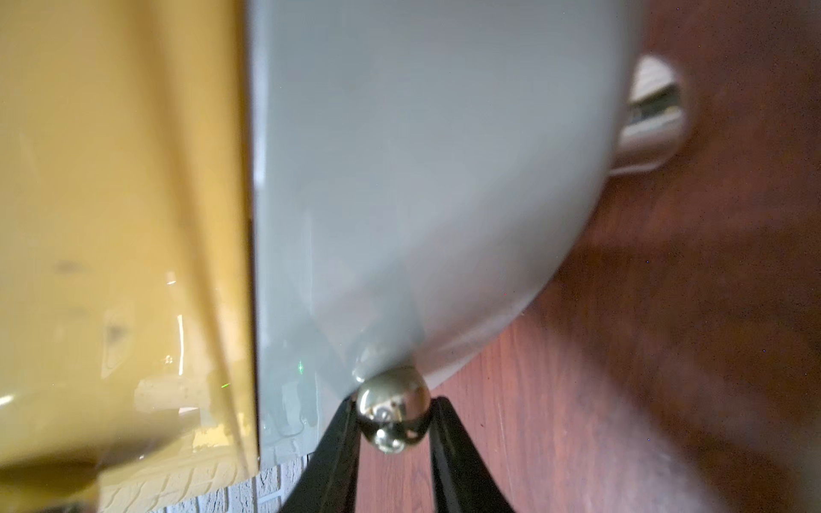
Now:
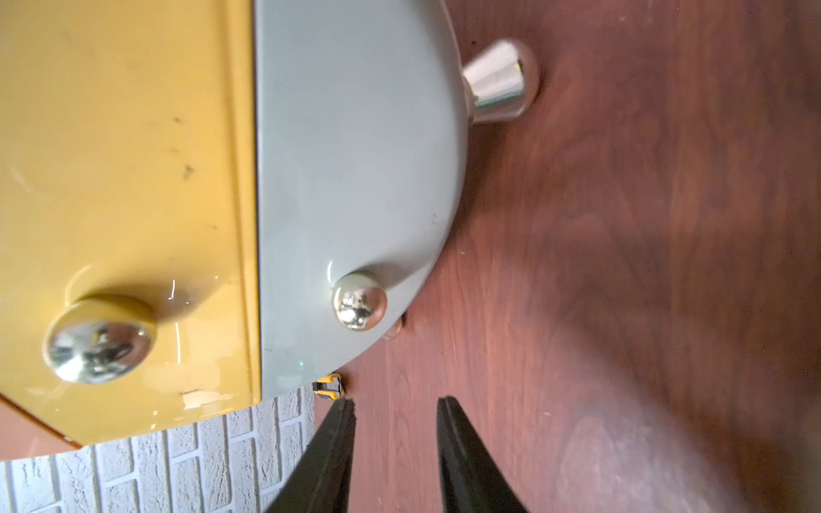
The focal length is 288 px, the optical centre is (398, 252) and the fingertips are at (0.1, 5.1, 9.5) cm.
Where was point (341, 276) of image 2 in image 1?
[371, 375]
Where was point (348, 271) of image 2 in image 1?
[381, 369]
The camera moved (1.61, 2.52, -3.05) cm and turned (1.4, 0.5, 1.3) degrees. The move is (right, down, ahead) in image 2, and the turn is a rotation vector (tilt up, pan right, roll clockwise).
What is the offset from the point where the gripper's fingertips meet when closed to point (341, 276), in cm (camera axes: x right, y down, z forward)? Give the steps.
In image 1: (371, 375)
Lens distortion: small
Without the rotation = (371, 375) rotated by (-1.4, -0.5, -1.3) degrees = (371, 384)
Disparity in y = 384 - 276 = 108 px
Pixels from centre = 384 - 252 = 132 px
Depth = (focal length * move down - pixels from centre * move ahead) / disparity = (288 * 2.52 - 132 * (-3.05)) / 108 = (725.76 - (-402.6)) / 108 = 1128.36 / 108 = 10.4 cm
Right of the camera = (x - centre x) * depth / focal length = (341 - 398) * 10.4 / 288 = -2.1 cm
Down from the camera = (y - centre y) * depth / focal length = (276 - 252) * 10.4 / 288 = 0.9 cm
From the fingertips = (right, down, depth) - fingertips = (-2.1, 0.9, 10.4) - (0.1, 5.1, 9.5) = (-2.2, -4.2, 0.9) cm
Between the fingers? no
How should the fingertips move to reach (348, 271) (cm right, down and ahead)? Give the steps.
In image 1: (381, 369)
Lens distortion: small
Without the rotation = (381, 369) rotated by (-1.4, -0.5, -1.3) degrees = (381, 378)
Disparity in y = 378 - 271 = 107 px
Pixels from centre = 378 - 252 = 126 px
Depth = (focal length * move down - pixels from centre * move ahead) / disparity = (288 * 2.52 - 126 * (-3.05)) / 107 = (725.76 - (-384.3)) / 107 = 1110.06 / 107 = 10.4 cm
Right of the camera = (x - centre x) * depth / focal length = (348 - 398) * 10.4 / 288 = -1.8 cm
Down from the camera = (y - centre y) * depth / focal length = (271 - 252) * 10.4 / 288 = 0.7 cm
From the fingertips = (right, down, depth) - fingertips = (-1.8, 0.7, 10.4) - (0.1, 5.1, 9.5) = (-1.9, -4.4, 0.9) cm
Between the fingers? no
